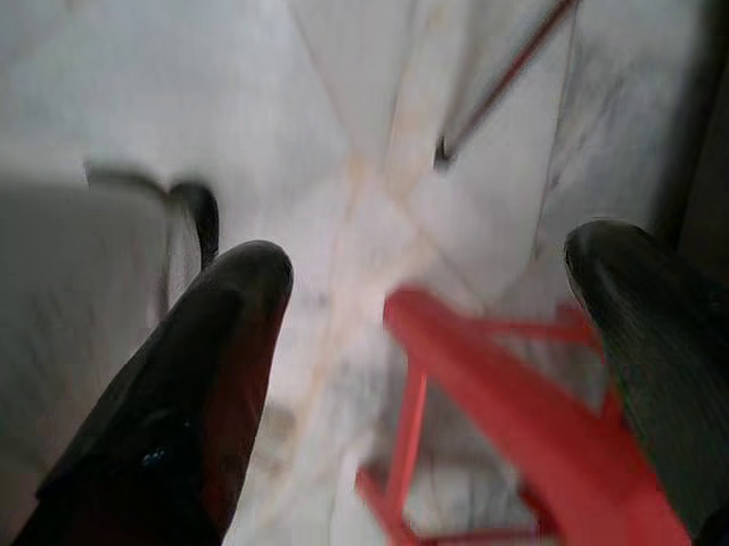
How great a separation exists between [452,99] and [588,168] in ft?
0.828

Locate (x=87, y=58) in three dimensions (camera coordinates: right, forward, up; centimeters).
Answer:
(-31.0, 50.4, 23.5)

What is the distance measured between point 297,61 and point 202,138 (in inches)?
5.86

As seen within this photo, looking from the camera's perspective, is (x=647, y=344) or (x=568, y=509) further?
(x=568, y=509)

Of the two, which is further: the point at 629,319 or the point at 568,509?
the point at 568,509

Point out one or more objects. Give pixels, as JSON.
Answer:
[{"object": "red hanger", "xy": [490, 387]}]

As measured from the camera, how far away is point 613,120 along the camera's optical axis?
2.294 ft

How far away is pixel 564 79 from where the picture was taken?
65.7cm

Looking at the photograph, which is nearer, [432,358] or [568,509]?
[568,509]

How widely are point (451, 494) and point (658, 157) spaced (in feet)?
2.154

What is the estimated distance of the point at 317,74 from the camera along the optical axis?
0.566 m

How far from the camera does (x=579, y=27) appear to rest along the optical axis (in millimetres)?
649

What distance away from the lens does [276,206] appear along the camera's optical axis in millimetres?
587

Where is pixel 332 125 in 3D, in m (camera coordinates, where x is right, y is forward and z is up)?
(-0.044, 0.583, 0.184)

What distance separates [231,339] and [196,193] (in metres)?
0.524

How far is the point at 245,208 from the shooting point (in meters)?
0.578

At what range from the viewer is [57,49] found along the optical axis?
0.496 metres

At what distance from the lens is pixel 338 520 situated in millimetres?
714
